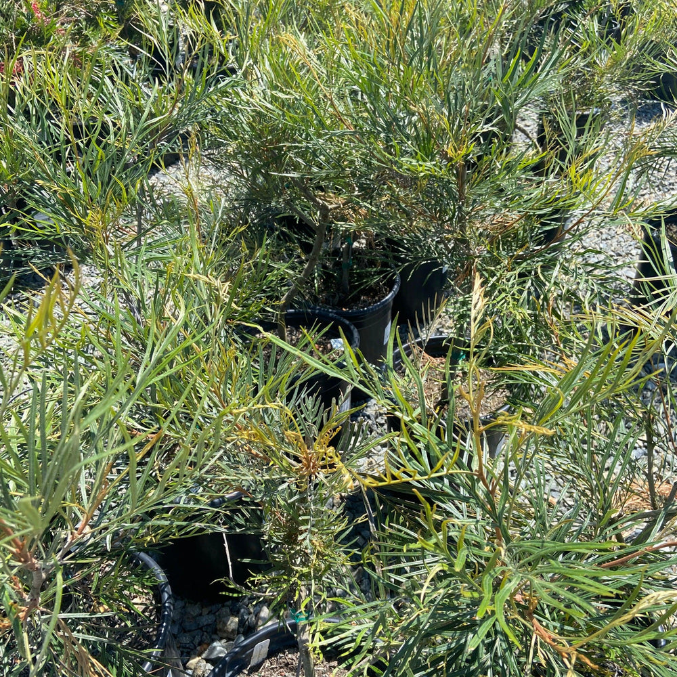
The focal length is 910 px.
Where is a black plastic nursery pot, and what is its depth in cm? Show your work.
Location: (455, 359)
Edges: (416, 340), (493, 456)
Size in pixels = sqrt((493 - 416)^2 + (456 - 340)^2) = 139 px
Physical size: about 29.0 cm
Depth = focal length * physical size / size in pixels = 910 * 29.0 / 139 = 189.9 cm
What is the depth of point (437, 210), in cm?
142.2
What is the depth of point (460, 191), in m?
1.371
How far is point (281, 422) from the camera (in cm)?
118.2
